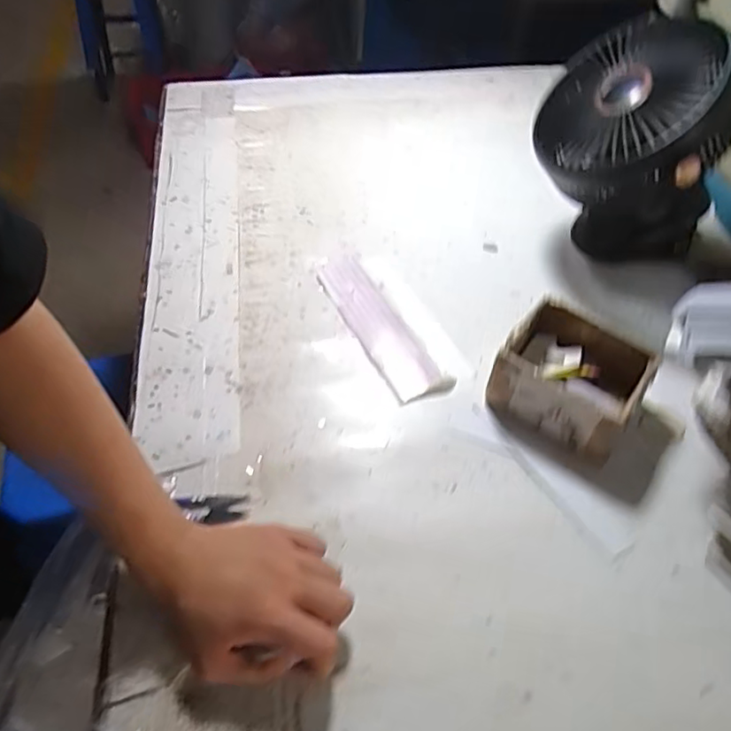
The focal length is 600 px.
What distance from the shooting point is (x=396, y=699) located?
1.319 ft

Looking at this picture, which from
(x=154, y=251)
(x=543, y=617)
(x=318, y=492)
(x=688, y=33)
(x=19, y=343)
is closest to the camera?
(x=19, y=343)

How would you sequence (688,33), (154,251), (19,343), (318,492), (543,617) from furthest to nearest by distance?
(154,251) → (688,33) → (318,492) → (543,617) → (19,343)

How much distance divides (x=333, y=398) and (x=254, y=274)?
20.6 centimetres

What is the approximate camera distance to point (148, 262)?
69.6 cm

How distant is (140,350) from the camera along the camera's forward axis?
1.975 ft

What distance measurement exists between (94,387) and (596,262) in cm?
57.6

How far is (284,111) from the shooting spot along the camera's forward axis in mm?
970

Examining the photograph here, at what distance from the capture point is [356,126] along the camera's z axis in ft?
3.087

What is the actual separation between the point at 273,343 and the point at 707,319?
1.293 ft

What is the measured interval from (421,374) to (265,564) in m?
0.256

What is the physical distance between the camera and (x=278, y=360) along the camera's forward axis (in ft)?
1.975

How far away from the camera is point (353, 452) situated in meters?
0.530

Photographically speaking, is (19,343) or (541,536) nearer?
(19,343)

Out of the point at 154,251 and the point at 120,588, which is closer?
the point at 120,588

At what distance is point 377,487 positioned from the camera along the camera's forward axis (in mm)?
509

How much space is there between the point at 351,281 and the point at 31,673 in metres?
0.495

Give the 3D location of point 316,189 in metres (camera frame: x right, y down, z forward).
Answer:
(-0.067, -0.240, 0.811)

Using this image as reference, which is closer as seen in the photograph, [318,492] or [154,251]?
[318,492]

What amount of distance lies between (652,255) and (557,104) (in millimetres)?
219

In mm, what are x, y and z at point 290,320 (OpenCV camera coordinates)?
(-81, -48, 642)

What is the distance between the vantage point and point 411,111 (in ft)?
3.113

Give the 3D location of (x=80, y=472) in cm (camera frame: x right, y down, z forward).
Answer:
(-18.5, 6.9, 38.7)
